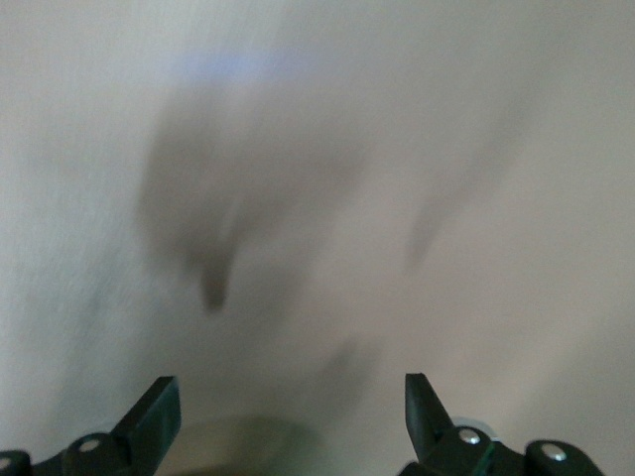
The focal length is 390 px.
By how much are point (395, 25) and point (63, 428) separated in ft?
0.792

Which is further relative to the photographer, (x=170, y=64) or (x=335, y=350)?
(x=335, y=350)

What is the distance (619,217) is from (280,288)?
203 mm

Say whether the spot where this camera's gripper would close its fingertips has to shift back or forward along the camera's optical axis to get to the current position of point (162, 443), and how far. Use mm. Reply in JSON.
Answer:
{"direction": "back", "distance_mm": 32}

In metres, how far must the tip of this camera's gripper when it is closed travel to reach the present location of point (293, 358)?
0.043

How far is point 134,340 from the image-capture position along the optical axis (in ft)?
0.588

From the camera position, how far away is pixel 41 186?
145mm

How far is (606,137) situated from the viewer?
0.200 meters

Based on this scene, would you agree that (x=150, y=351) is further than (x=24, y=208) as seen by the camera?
Yes

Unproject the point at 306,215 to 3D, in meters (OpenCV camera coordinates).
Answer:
(-0.006, -0.011, 0.176)

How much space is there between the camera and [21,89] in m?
0.131

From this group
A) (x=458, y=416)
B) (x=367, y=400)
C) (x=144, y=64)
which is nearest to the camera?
(x=144, y=64)

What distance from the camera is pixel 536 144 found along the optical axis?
0.626 feet

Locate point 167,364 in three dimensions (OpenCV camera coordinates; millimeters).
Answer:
(-75, 61, 188)

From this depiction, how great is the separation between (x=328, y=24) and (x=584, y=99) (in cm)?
13.4

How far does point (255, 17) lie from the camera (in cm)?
14.0

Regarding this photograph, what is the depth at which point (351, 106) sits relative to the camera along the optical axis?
0.162 m

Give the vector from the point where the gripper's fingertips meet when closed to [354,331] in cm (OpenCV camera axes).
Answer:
(3.0, -0.9, 4.6)

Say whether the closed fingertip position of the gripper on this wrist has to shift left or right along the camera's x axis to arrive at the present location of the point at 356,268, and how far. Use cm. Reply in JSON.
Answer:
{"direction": "right", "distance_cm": 2.9}

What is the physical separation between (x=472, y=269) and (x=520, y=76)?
99mm

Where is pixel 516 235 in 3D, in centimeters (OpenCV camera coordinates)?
(10.8, -0.2, 21.1)

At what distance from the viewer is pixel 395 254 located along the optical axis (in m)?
0.196

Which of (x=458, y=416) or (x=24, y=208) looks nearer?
(x=24, y=208)

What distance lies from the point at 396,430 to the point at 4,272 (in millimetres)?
231

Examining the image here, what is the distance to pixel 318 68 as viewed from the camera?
0.501 feet

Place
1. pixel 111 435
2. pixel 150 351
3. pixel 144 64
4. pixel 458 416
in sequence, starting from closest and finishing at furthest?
pixel 111 435 → pixel 144 64 → pixel 150 351 → pixel 458 416

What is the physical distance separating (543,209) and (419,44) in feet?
0.377
